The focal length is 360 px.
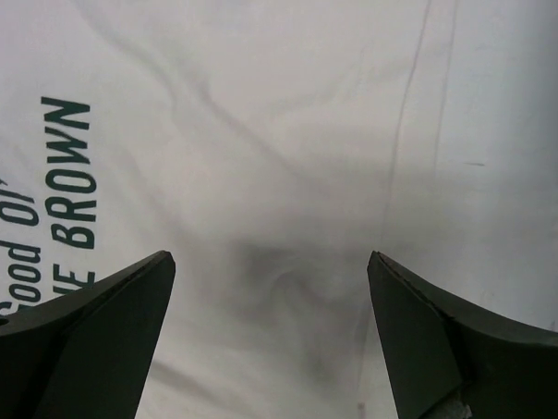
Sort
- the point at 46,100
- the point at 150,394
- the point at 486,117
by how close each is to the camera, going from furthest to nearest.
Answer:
the point at 150,394 → the point at 46,100 → the point at 486,117

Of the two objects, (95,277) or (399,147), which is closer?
(399,147)

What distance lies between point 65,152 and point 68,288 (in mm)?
89

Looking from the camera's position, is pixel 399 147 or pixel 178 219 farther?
pixel 178 219

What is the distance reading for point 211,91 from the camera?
209 mm

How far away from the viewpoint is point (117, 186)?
0.737ft

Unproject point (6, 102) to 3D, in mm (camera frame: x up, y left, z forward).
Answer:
(66, 167, 224)

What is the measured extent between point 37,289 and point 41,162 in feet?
0.279

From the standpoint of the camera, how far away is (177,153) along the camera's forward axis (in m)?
0.217

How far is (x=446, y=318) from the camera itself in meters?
0.080

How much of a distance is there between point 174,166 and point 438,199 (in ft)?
0.509

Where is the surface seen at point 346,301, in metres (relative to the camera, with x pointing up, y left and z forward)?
(-0.057, -0.042, 0.219)

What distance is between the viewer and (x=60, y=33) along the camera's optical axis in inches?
8.46

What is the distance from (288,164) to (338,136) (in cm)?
3.2

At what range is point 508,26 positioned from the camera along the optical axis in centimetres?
18.5

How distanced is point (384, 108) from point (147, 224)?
157 millimetres

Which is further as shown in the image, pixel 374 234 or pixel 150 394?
pixel 150 394

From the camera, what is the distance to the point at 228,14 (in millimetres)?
202

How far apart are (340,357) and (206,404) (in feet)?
0.319

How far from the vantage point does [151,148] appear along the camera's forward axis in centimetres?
21.8

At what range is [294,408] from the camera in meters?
0.235

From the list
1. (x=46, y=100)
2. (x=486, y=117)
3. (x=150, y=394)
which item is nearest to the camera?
(x=486, y=117)

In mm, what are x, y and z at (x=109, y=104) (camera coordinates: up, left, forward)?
(63, 101, 217)
